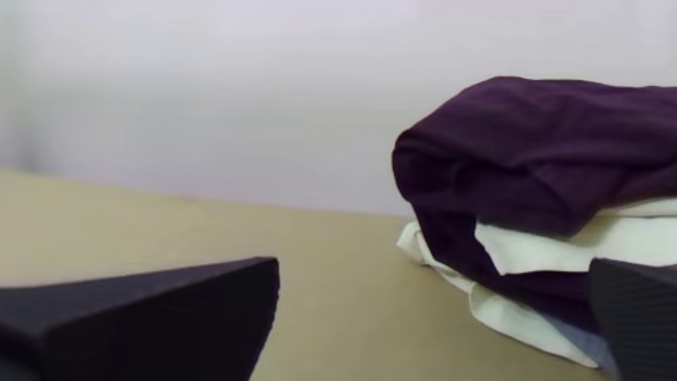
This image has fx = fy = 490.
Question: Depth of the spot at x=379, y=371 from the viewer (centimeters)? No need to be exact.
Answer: 30 centimeters

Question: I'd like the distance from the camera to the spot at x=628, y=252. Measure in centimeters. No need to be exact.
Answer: 24 centimeters

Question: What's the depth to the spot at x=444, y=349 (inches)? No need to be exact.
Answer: 13 inches

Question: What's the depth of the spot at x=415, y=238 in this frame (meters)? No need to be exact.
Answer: 0.43 meters

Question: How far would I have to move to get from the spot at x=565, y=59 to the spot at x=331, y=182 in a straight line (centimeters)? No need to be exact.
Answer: 36 centimeters

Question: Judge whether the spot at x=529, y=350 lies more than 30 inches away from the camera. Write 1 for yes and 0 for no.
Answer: 0

